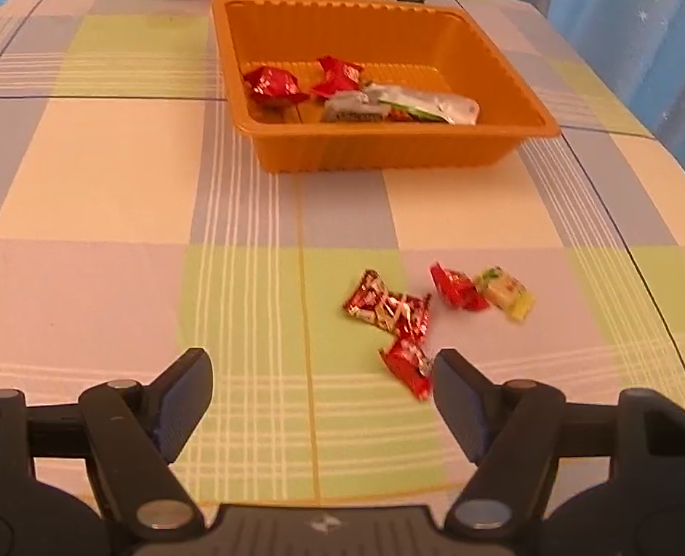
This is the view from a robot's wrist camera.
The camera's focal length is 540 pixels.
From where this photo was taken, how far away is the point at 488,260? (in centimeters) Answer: From the lens, the point at 488,260 is about 39.7 cm away.
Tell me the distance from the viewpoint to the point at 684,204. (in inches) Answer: Seen from the camera, the point at 684,204 lies at a depth of 19.8 in.
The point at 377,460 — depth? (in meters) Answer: The point at 377,460 is at a depth of 0.283 m.
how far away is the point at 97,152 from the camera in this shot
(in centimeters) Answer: The distance from the camera to the point at 97,152 is 39.1 cm.
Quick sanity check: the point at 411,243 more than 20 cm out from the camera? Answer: Yep
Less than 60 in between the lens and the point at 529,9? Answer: Yep
